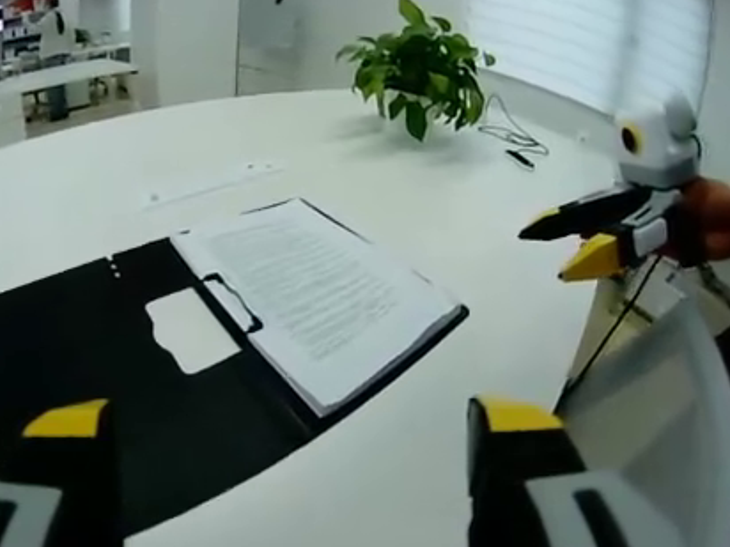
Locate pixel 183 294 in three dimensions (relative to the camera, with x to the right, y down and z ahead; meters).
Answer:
(-0.190, 0.025, 0.361)

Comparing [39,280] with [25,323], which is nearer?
[25,323]

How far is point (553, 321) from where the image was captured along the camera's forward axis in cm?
44.1

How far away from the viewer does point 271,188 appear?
23.34 inches

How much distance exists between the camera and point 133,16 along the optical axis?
2.040m

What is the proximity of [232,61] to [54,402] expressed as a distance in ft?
10.491

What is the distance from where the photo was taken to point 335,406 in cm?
29.4

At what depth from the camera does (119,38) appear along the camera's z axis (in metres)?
4.091

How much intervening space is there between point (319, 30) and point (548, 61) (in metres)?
1.953

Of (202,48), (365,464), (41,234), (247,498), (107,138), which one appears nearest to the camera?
(247,498)

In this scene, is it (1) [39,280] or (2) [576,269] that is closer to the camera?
(2) [576,269]

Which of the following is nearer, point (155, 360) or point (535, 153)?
point (155, 360)

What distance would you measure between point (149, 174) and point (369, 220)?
0.402 m

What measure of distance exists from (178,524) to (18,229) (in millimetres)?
492

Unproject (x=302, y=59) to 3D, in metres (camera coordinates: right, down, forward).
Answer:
(-0.511, -1.959, 2.987)

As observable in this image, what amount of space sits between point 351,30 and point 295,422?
10.215 feet

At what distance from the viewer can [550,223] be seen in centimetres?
32.5

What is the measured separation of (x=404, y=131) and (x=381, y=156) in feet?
0.548

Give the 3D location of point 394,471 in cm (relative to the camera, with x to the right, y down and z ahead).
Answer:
(2.9, 15.3, 26.1)

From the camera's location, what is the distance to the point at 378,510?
23.3 cm

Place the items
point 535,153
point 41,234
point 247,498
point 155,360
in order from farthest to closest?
point 535,153, point 41,234, point 155,360, point 247,498

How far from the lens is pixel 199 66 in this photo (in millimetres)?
2414

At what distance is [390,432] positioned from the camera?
29.0 cm
